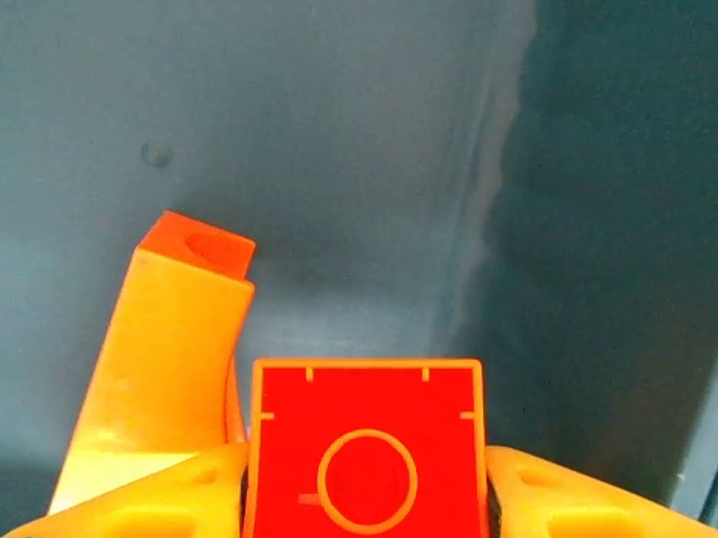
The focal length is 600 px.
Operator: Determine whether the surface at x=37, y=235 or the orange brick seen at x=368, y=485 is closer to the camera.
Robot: The orange brick seen at x=368, y=485, I think.
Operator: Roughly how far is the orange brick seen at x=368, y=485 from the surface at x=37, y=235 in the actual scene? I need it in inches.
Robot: Roughly 3.3 inches.
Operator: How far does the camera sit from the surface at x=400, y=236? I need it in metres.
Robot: 0.127 metres.
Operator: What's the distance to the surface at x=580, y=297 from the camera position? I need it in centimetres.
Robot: The surface at x=580, y=297 sits about 10.2 centimetres away.
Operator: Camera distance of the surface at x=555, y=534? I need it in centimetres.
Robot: The camera is 6.9 centimetres from the surface at x=555, y=534.
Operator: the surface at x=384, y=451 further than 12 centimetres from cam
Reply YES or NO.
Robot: NO
